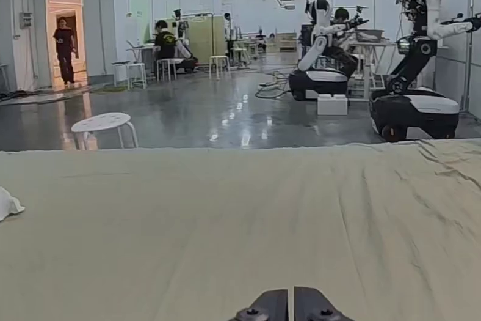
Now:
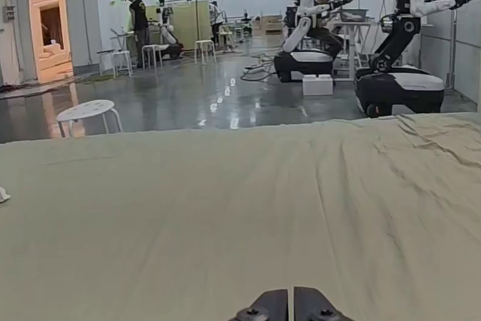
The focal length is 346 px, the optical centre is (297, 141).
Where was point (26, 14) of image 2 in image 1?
[43, 22]
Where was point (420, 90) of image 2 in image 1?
[436, 113]
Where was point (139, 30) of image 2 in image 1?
[154, 42]
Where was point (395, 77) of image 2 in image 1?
[411, 99]
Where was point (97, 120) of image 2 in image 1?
[112, 132]
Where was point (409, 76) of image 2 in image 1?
[424, 99]
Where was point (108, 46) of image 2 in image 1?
[123, 57]
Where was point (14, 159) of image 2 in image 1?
[28, 169]
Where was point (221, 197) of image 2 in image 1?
[243, 221]
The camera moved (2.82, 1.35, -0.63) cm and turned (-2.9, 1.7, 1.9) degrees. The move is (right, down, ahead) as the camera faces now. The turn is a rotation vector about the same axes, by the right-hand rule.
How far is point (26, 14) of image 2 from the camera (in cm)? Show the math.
In image 1: (43, 22)
Lens distortion: too large to triangulate
Depth by eye ≈ 552.9 cm
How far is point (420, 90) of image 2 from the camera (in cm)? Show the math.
In image 1: (436, 113)
Lens distortion: too large to triangulate
Depth by eye ≈ 247.4 cm
